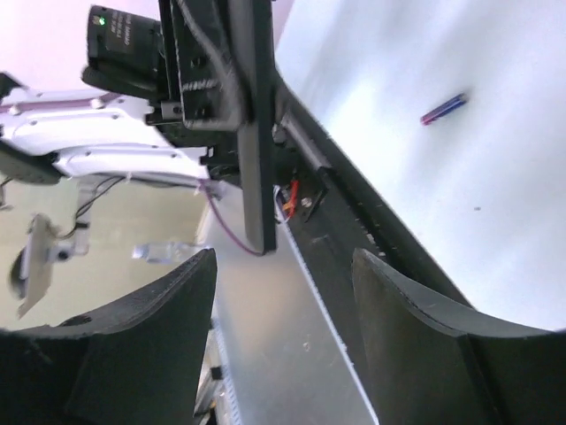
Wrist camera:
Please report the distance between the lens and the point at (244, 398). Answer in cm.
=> 64.2 centimeters
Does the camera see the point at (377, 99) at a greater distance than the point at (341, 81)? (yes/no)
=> no
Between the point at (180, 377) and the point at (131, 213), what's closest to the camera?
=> the point at (180, 377)
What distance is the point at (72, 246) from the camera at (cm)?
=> 81.7 centimeters
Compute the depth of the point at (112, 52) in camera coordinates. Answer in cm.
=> 26.4 centimeters
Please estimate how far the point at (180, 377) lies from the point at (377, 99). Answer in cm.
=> 39.3 centimeters
